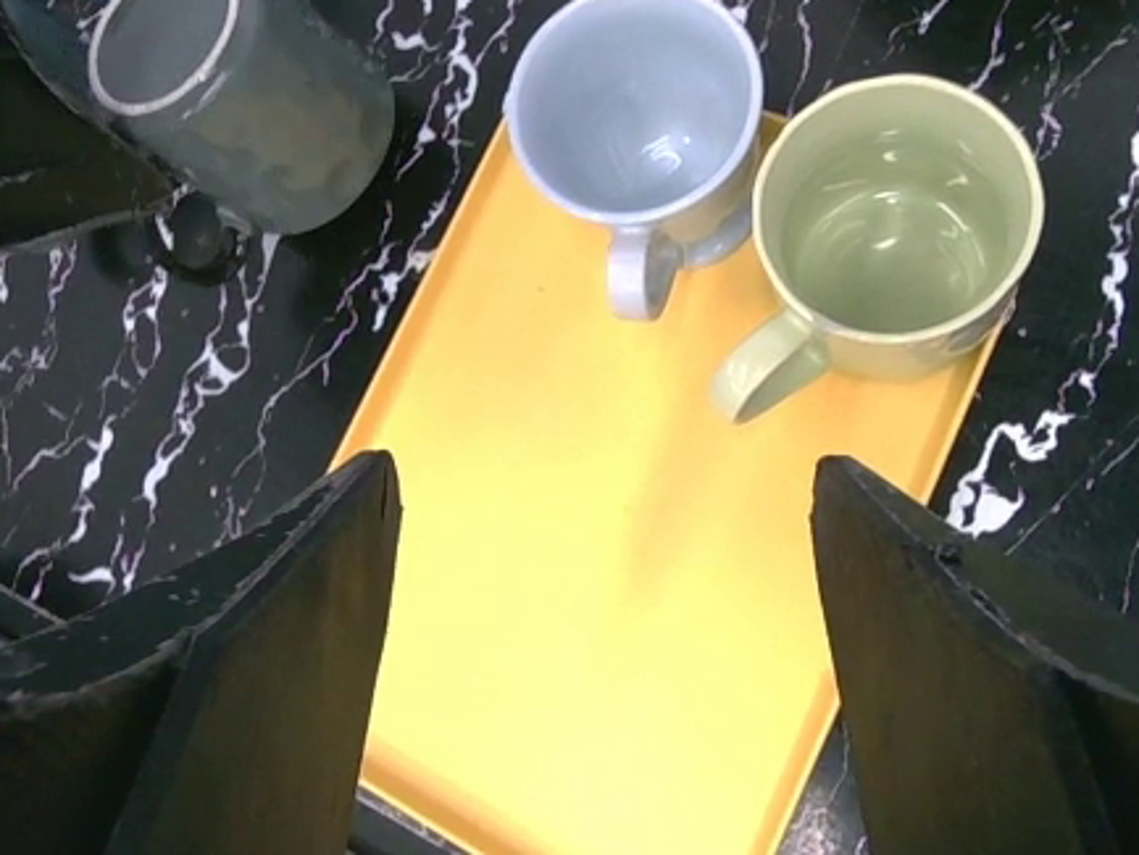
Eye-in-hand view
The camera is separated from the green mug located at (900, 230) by 39.7 centimeters.
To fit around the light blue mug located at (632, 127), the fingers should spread 8.0 centimeters.
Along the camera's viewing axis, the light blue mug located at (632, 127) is 38.7 centimeters out.
